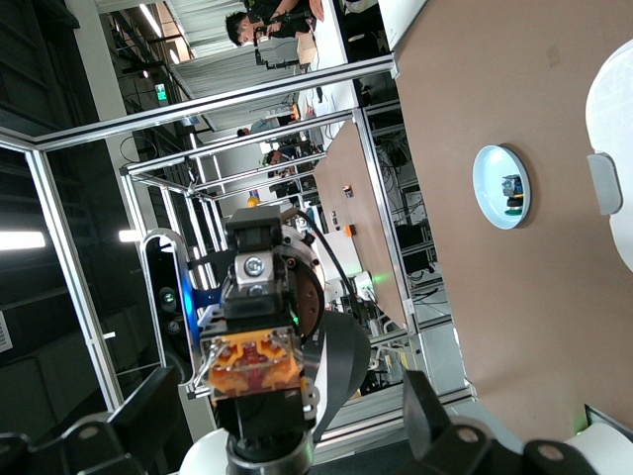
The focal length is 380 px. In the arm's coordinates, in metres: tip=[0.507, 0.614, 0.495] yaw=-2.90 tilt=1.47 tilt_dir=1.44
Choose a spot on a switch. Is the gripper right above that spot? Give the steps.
Switch: at (252, 361)
Going straight down, the gripper lands at: (293, 378)
Gap right in the image ≈ -0.012 m
Gap up in the image ≈ 0.015 m
Image right, in the arm's axes = (cos(yaw), sin(yaw)) = (cos(-2.90), sin(-2.90)) = (-0.971, -0.239)
Image up, in the arm's axes = (-sin(yaw), cos(yaw)) = (0.239, -0.971)
Move = gap right × image right + gap up × image up = -0.012 × (-0.971, -0.239) + 0.015 × (0.239, -0.971) = (0.015, -0.012) m
Goal = tip + move = (0.507, 0.614) + (0.015, -0.012) = (0.522, 0.602) m
Distance to move = √(0.015² + (-0.012)²) = 0.019 m
Lined up (within 0.02 m)? 0.019 < 0.02, so yes
